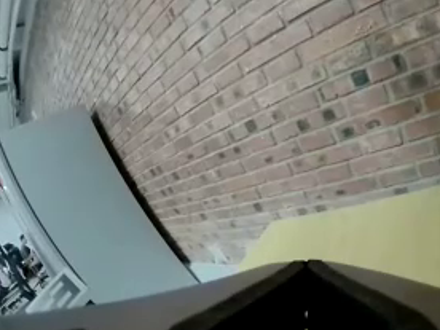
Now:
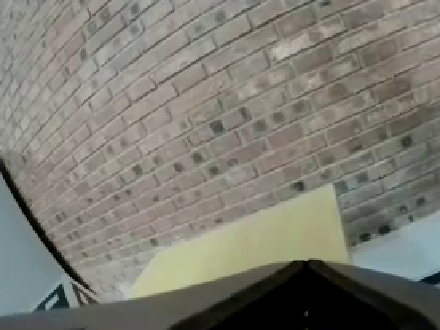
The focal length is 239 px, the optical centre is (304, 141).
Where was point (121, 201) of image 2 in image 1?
[227, 160]
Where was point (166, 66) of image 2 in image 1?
[299, 0]
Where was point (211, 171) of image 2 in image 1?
[343, 132]
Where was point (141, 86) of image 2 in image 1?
[264, 26]
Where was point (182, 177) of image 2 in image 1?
[305, 137]
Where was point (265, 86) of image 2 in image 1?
[430, 29]
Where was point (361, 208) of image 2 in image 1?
out of view
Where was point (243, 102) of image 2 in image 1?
[398, 48]
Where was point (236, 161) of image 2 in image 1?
[378, 123]
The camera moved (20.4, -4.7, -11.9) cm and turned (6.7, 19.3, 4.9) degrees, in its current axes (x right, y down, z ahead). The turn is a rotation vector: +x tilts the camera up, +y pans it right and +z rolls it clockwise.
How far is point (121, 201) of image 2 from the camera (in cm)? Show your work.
Match in image 1: (227, 160)
Lens distortion: too large to triangulate
Depth by eye ≈ 83.4 cm
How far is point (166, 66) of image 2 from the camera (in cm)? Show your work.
Match in image 1: (299, 0)
Lens distortion: too large to triangulate
Depth by eye ≈ 67.9 cm
